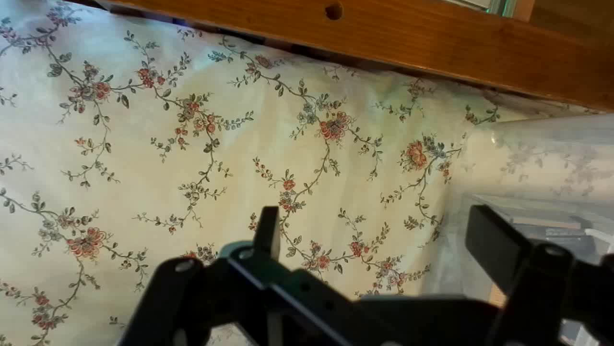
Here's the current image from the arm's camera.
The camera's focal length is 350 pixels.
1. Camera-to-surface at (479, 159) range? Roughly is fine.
49 cm.
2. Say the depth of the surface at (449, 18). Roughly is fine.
39 cm.
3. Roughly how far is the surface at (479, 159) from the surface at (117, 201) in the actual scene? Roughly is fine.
47 cm.
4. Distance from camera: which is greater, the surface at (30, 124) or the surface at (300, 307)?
The surface at (30, 124).
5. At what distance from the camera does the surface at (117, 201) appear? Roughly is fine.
41 cm.
